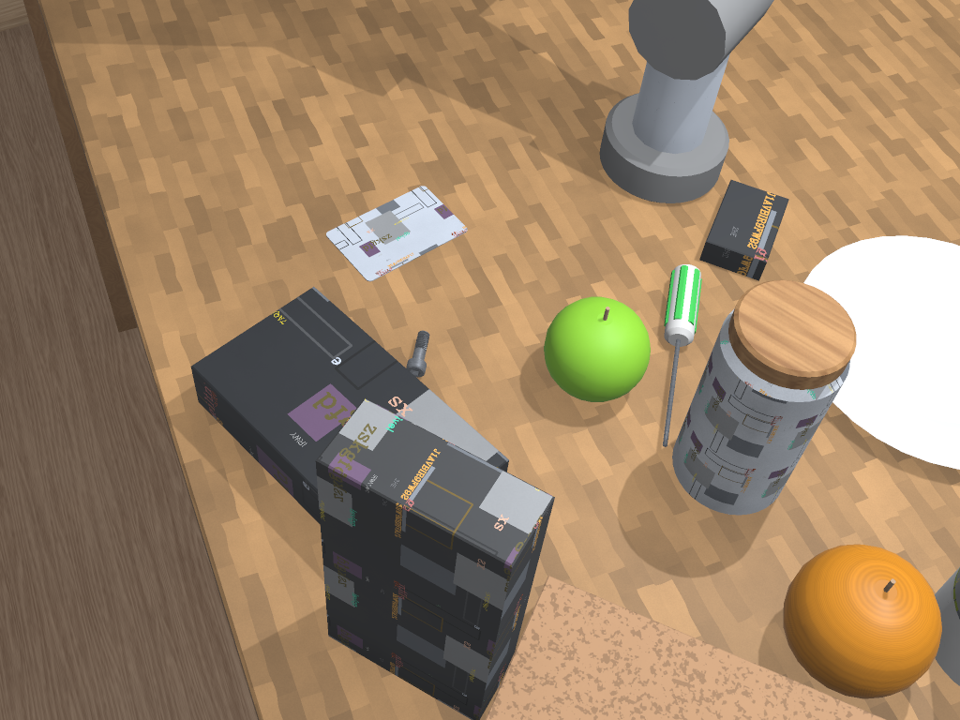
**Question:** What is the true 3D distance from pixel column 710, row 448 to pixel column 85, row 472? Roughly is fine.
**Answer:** Straight line: 101 centimetres.

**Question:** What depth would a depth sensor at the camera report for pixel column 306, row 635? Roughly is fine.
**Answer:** Close to 61 centimetres.

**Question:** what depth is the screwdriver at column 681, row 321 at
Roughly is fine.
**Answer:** 74 centimetres from the camera.

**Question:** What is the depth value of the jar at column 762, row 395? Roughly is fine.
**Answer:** It's 58 centimetres away.

